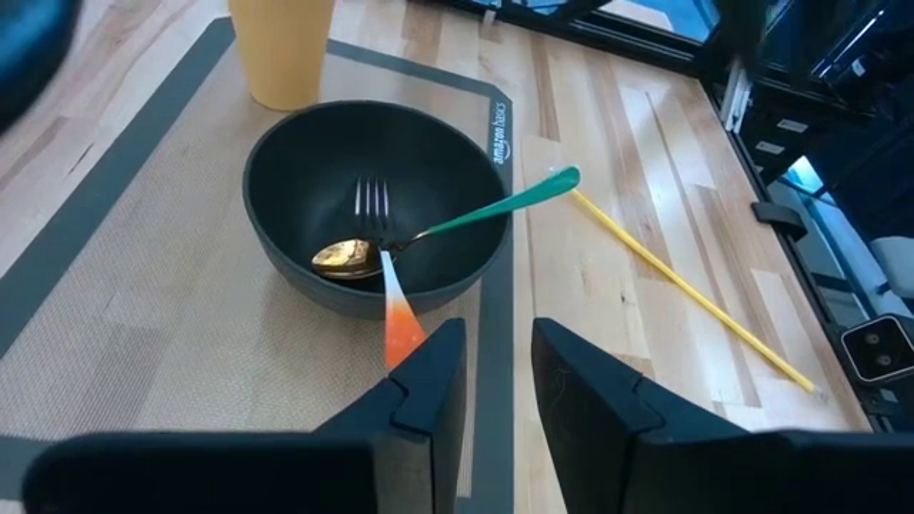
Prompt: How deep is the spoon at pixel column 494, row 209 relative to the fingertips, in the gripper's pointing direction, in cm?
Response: The spoon at pixel column 494, row 209: 17.6 centimeters.

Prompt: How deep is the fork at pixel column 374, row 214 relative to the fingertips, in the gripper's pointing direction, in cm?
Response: The fork at pixel column 374, row 214: 21.6 centimeters.

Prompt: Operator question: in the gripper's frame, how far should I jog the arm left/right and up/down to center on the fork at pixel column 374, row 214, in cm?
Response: Go 7.0 centimeters to the left and 2.4 centimeters down.

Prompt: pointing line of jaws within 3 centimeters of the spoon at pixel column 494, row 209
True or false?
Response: True.

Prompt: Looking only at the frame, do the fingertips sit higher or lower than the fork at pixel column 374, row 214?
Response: The fingertips are lower in the frame.

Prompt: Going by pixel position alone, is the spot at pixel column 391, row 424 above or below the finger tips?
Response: The spot at pixel column 391, row 424 appears below the finger tips in the photo.

